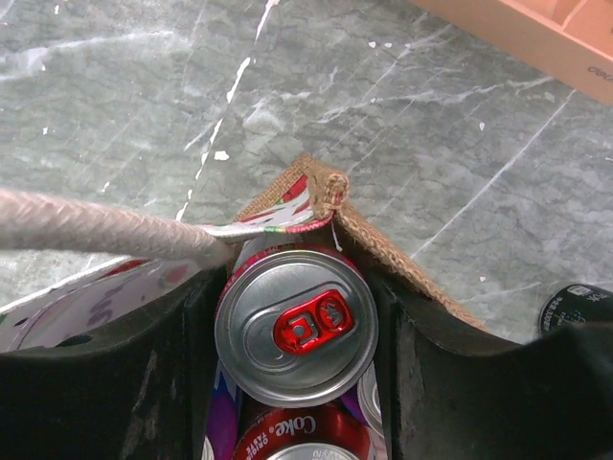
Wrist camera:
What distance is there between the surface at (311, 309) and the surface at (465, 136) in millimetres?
198
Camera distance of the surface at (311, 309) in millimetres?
115
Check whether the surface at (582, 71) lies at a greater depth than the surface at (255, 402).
yes
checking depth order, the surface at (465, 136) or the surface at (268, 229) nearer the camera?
surface at (268, 229)
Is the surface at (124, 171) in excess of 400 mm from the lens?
no
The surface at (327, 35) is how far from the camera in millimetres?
239
